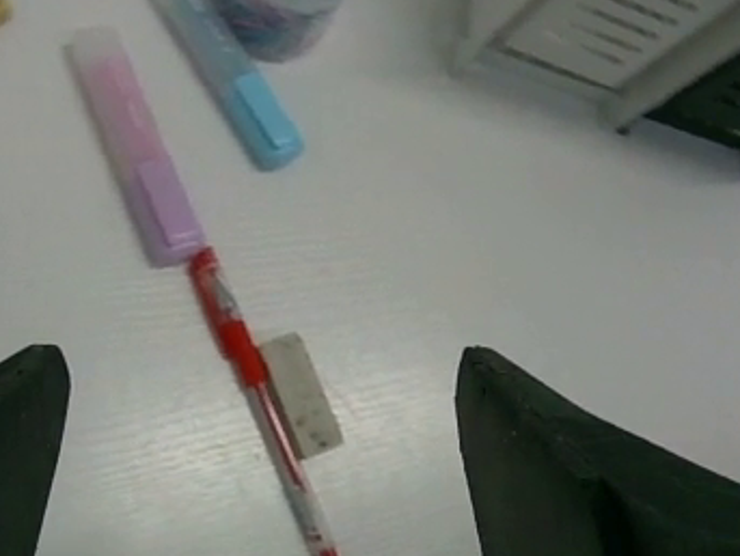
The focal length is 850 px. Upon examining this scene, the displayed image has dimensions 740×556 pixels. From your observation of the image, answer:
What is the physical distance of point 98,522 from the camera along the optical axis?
12.86 inches

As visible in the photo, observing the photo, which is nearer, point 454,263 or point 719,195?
point 454,263

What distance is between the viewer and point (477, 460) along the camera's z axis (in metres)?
0.14

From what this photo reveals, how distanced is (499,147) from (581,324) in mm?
105

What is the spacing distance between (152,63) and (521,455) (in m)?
0.34

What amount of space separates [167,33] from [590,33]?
21.5 centimetres

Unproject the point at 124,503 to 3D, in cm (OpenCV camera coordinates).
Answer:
(-9.9, 9.1, 33.3)

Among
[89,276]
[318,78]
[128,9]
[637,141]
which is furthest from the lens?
[637,141]

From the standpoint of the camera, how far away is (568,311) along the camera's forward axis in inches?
17.86

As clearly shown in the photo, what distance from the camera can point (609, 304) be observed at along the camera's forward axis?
46.6 centimetres

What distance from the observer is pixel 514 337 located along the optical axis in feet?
1.43

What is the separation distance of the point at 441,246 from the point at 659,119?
0.18 metres

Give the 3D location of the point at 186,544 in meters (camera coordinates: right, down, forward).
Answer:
(-0.075, 0.108, 0.338)

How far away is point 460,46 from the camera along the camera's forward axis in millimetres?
468

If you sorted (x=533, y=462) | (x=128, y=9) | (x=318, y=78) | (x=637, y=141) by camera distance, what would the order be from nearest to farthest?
(x=533, y=462) → (x=128, y=9) → (x=318, y=78) → (x=637, y=141)

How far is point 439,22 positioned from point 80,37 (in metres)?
0.20

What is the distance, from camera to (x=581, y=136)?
0.50 metres

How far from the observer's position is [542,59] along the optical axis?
1.539 ft

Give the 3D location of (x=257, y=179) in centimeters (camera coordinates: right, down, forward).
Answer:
(-5.4, -4.7, 40.3)

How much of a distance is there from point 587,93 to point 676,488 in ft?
1.46

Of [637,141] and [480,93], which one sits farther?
[637,141]

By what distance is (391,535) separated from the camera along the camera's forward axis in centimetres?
37.5

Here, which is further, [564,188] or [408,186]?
[564,188]
